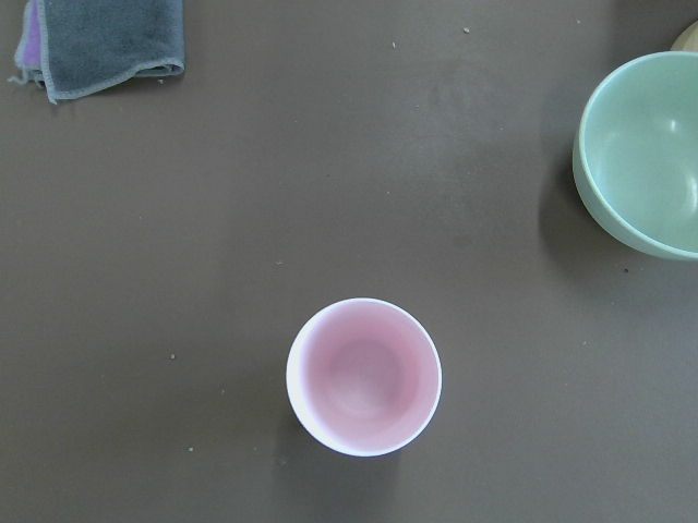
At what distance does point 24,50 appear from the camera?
389 millimetres

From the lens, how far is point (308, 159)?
368mm

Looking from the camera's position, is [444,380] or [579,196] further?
[579,196]

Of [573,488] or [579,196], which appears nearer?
[573,488]

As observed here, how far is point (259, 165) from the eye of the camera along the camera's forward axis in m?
0.369

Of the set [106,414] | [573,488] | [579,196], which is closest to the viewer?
[573,488]

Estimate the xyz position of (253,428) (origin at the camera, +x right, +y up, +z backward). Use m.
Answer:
(-0.063, -0.109, -0.326)

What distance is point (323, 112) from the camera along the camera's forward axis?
0.376 metres

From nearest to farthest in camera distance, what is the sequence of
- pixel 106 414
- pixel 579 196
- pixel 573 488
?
pixel 573 488 < pixel 106 414 < pixel 579 196

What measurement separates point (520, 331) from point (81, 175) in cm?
33.2

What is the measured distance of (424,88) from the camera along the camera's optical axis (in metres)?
0.378

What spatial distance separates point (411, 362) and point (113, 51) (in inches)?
12.62

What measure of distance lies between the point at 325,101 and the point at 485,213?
0.474 feet

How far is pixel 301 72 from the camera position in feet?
1.263

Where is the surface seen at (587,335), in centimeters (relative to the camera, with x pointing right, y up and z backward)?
(15.6, -4.9, -33.1)

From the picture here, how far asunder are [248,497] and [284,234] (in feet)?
0.566

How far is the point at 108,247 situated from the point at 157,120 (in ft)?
0.337

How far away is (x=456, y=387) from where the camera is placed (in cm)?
32.7

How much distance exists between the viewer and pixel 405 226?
13.93 inches

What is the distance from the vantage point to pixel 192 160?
371 millimetres

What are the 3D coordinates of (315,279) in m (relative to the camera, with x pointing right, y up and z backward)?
(-0.024, -0.014, -0.347)

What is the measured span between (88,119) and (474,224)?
0.980 ft
